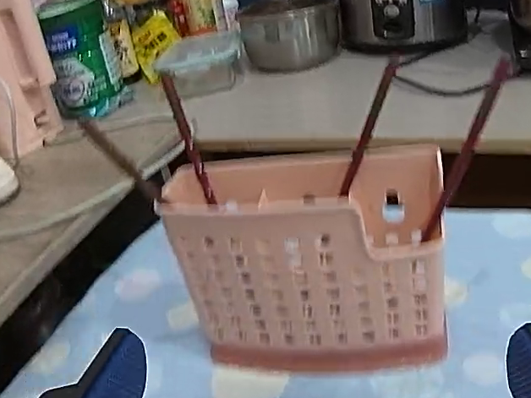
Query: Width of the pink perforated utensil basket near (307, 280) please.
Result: 180 millimetres.
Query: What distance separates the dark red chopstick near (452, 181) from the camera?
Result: 341 millimetres.
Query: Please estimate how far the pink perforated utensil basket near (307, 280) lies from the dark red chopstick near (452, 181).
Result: 116 millimetres.
